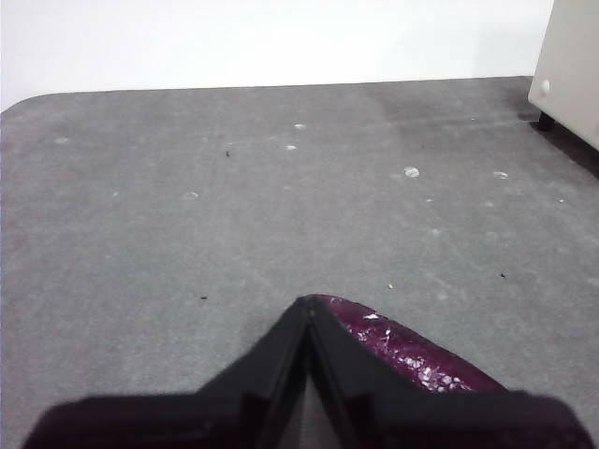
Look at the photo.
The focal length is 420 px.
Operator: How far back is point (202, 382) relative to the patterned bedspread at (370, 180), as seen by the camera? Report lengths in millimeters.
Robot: not found
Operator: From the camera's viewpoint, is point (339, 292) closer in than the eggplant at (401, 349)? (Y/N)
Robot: N
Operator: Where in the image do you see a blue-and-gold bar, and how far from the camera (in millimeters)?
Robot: can't see any blue-and-gold bar
